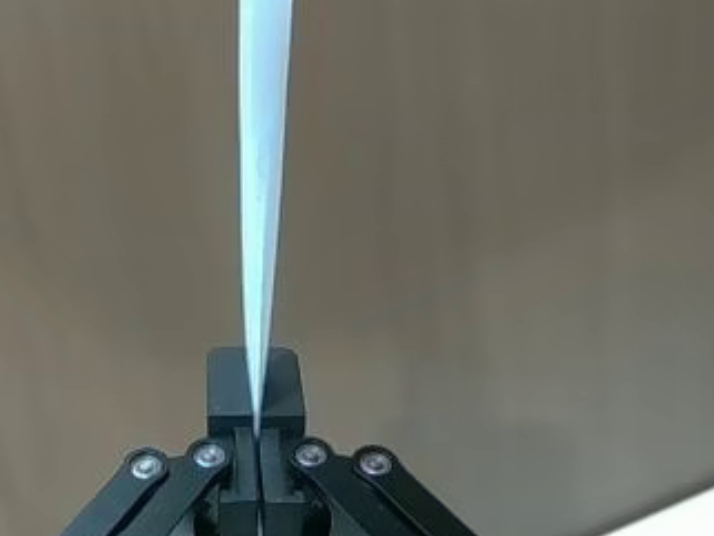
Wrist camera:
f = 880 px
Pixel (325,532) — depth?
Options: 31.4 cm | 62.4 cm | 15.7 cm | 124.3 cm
15.7 cm
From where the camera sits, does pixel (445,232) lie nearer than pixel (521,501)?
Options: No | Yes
Yes
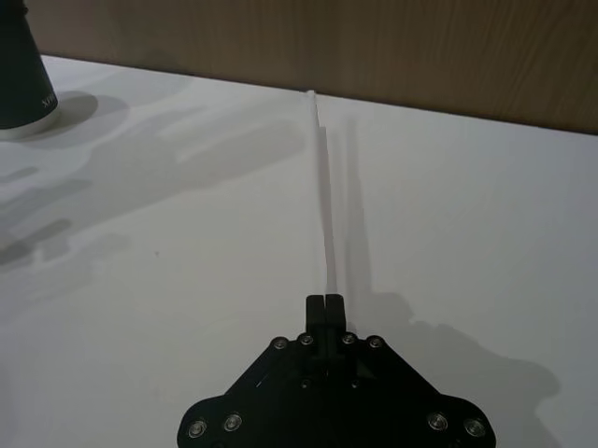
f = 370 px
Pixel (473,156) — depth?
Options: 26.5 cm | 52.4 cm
26.5 cm
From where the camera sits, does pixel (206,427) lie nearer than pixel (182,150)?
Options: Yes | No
Yes
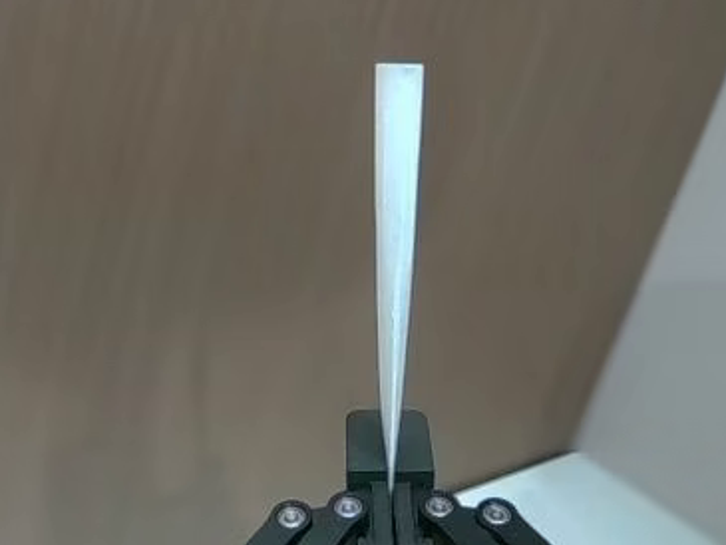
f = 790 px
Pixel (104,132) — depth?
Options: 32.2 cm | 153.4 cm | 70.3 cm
32.2 cm
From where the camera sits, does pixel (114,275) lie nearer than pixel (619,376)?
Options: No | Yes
Yes
